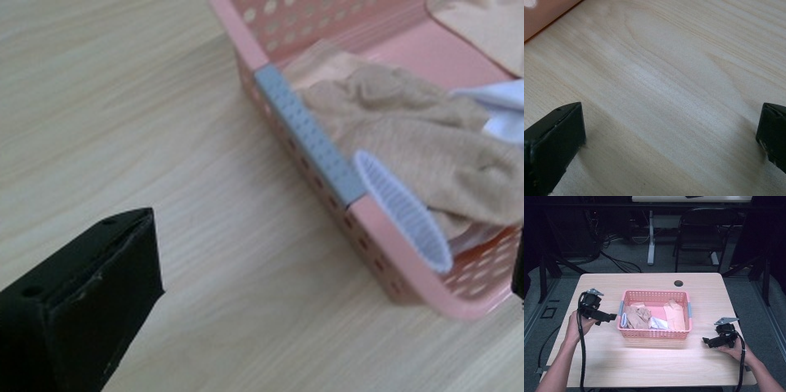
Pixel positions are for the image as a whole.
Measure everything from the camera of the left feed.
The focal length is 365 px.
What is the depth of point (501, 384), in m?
0.213
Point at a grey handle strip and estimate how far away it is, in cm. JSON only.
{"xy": [309, 133], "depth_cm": 16.3}
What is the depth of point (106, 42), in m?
0.274
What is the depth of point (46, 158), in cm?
23.9
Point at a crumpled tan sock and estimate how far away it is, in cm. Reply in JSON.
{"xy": [426, 156], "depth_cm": 21.1}
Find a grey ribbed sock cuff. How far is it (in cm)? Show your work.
Position in the image: (404, 210)
Endpoints: (356, 152), (452, 266)
Apparent size = √((452 − 356)² + (266 − 152)²) = 149 px
Physical size ≈ 6.7 cm
Distance from the camera = focal length × physical size ÷ apparent size = 365 × 6.7 ÷ 149 = 16.4 cm
